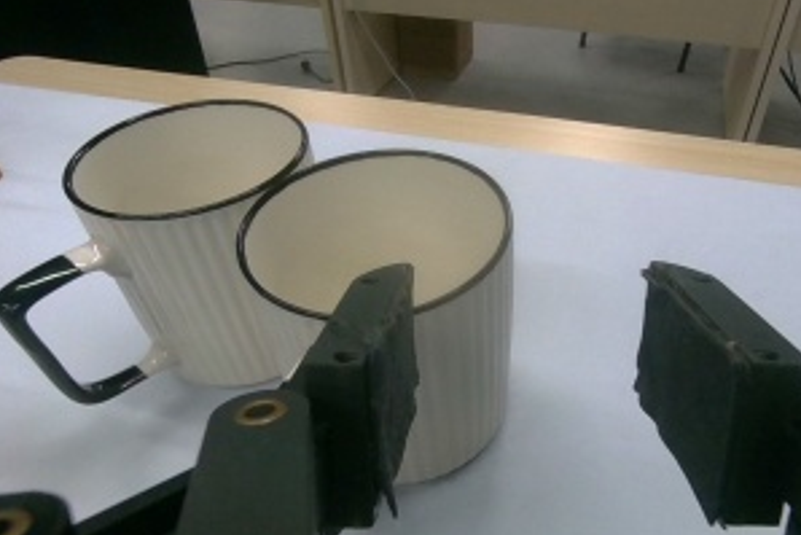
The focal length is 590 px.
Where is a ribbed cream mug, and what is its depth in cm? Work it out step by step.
Pixel: (167, 178)
Opposite edges: (138, 117), (168, 365)
Size in the image = sqrt((168 - 138)^2 + (365 - 117)^2) = 250 px
True size: about 10.3 cm
Depth = focal length * true size / size in the image = 590 * 10.3 / 250 = 24.3 cm
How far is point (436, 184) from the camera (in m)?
0.22
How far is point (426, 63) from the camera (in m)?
2.11
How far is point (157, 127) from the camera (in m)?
0.24
